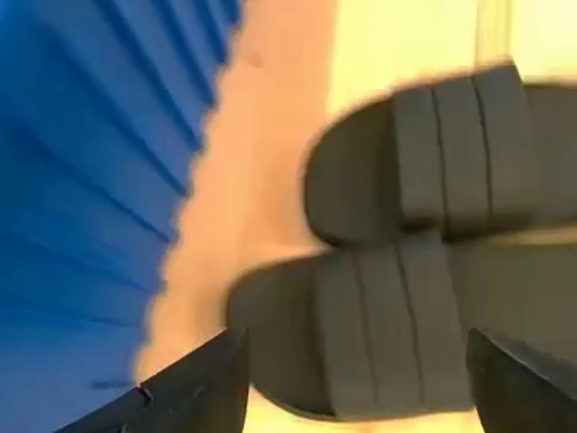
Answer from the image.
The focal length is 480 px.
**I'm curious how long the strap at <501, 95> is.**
It comes to about 8.2 cm.

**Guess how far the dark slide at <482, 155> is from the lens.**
Around 24.9 cm.

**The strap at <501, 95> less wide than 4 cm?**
yes

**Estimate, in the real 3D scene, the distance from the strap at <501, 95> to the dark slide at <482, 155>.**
Straight line: 3.3 cm.

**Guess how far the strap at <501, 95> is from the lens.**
Roughly 25.1 cm.

